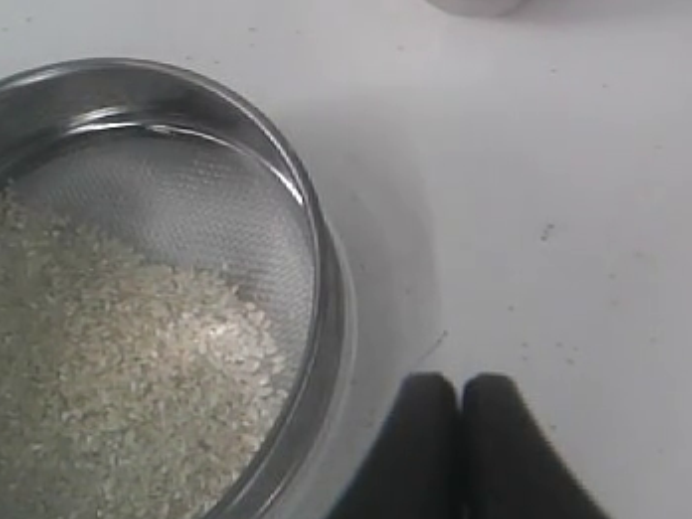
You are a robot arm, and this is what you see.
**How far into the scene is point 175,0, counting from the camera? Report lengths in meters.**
Approximately 0.467 meters

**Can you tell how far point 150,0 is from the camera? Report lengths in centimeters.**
Approximately 47.1 centimeters

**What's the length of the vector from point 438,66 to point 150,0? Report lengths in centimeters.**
Approximately 14.8 centimeters

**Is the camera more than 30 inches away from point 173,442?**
No

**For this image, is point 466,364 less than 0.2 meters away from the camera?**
No

